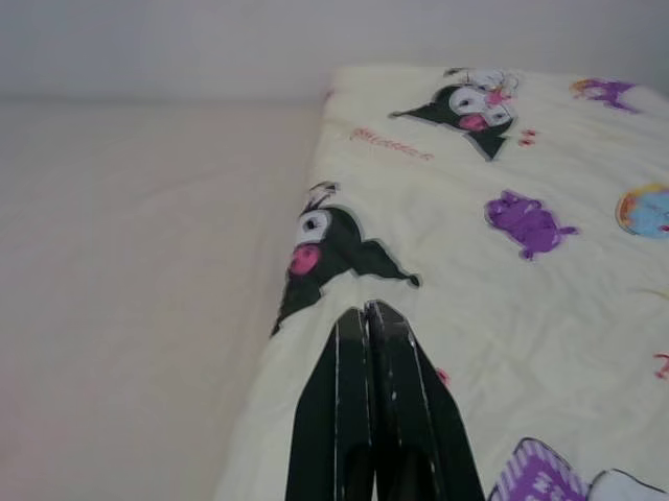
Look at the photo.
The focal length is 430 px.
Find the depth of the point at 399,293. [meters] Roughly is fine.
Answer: Around 0.47 metres
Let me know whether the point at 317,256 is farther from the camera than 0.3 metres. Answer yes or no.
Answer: Yes
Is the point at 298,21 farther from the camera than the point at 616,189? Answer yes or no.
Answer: Yes
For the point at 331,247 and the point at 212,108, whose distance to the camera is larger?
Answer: The point at 212,108
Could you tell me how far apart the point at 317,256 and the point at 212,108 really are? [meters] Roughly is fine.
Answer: Around 0.56 metres
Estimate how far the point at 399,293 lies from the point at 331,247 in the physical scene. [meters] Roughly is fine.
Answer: Around 0.11 metres
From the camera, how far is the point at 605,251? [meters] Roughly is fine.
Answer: Around 0.52 metres
